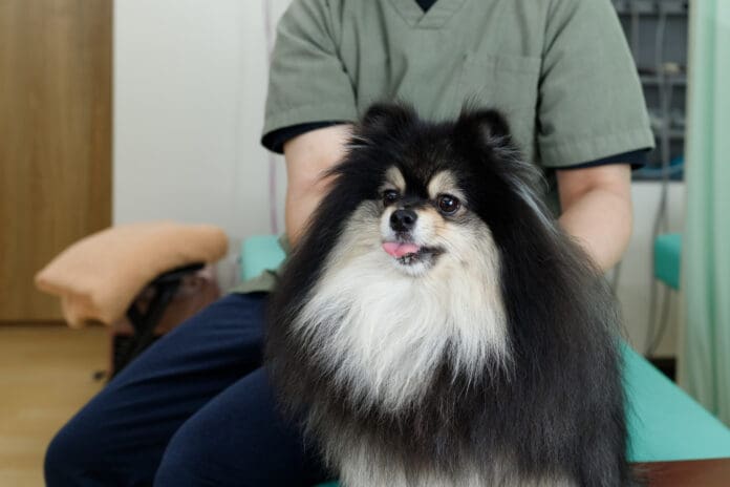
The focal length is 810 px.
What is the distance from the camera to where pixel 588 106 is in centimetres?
144

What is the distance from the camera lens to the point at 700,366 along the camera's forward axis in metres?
1.95

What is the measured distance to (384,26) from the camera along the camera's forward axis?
1541 mm

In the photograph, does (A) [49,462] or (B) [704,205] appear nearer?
(A) [49,462]

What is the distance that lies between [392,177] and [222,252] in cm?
194

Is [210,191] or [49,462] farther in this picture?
[210,191]

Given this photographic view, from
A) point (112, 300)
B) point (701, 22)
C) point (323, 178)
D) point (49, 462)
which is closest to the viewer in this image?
point (323, 178)

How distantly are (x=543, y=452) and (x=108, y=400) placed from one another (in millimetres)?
877

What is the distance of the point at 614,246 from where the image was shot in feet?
4.48

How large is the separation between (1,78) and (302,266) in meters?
2.88

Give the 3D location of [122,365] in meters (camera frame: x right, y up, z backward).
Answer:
(-0.82, -0.41, -2.73)

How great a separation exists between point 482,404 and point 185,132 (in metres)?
2.44

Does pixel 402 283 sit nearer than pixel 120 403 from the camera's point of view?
Yes

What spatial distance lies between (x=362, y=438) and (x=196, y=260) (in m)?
1.85

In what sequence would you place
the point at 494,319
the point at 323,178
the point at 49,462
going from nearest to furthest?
the point at 494,319, the point at 323,178, the point at 49,462

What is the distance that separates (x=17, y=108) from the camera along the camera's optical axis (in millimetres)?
3512

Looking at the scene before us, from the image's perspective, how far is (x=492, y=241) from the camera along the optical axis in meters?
1.02

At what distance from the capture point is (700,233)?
1.89 metres

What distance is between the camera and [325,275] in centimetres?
109

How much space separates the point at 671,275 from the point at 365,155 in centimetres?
168

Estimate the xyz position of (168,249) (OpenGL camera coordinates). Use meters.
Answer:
(-0.65, -0.02, -2.67)

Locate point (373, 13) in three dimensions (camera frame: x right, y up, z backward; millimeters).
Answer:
(17, 439, -1546)

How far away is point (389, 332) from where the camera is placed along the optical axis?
41.3 inches
